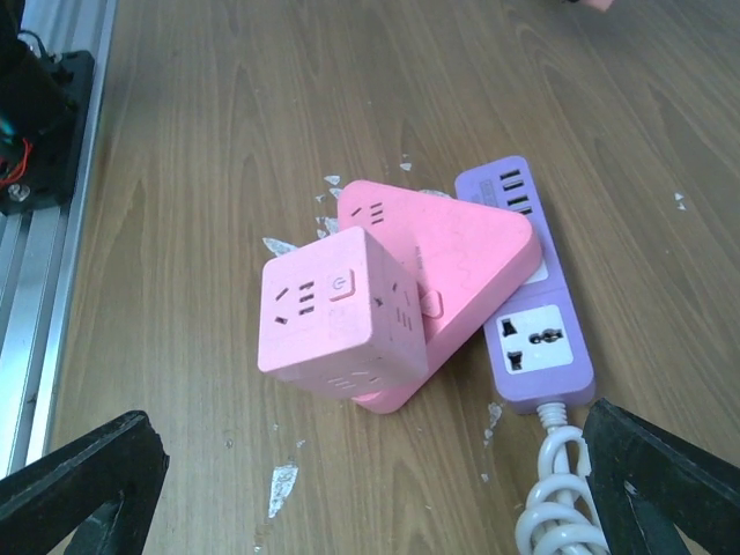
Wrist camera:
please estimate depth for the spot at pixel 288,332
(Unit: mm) 200 mm
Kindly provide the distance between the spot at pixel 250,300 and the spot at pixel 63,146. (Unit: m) 0.23 m
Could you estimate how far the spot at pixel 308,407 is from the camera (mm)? 267 mm
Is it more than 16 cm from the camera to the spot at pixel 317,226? Yes
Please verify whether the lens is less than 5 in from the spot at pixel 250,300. No
